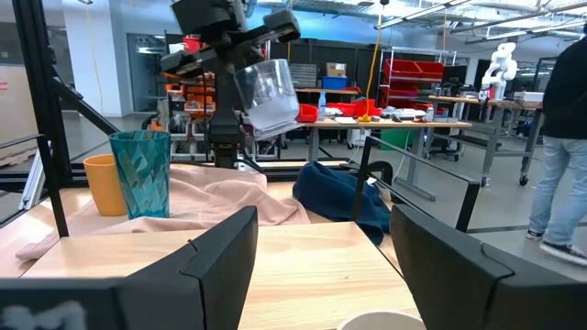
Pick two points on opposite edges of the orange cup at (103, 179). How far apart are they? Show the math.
True span ≈ 11.2 cm
Edges: (97, 155), (112, 215)
Span in pixels = √((112 − 97)² + (215 − 155)²) = 62 px
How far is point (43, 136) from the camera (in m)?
0.34
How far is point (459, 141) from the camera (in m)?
3.59
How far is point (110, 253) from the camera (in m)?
0.35
